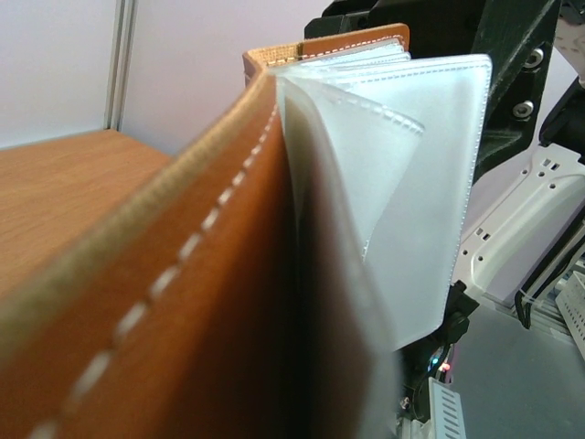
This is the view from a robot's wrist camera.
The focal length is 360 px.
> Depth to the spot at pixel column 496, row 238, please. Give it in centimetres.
41.2
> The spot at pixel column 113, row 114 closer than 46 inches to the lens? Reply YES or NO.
YES
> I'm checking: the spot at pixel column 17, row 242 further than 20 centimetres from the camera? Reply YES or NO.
YES
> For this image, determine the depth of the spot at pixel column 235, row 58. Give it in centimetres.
73.4
